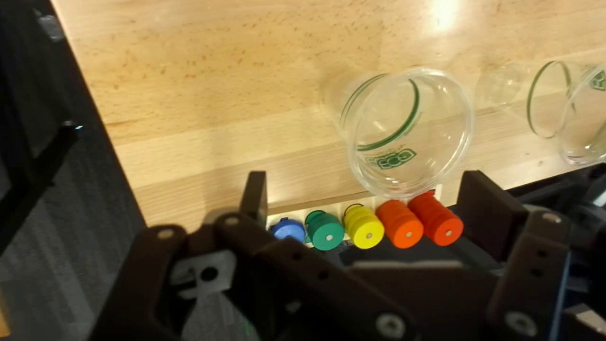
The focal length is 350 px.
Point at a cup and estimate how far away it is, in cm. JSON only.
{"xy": [403, 112], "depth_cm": 36.0}
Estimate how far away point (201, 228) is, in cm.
11.7
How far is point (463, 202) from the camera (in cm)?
15.4
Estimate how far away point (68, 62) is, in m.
0.97
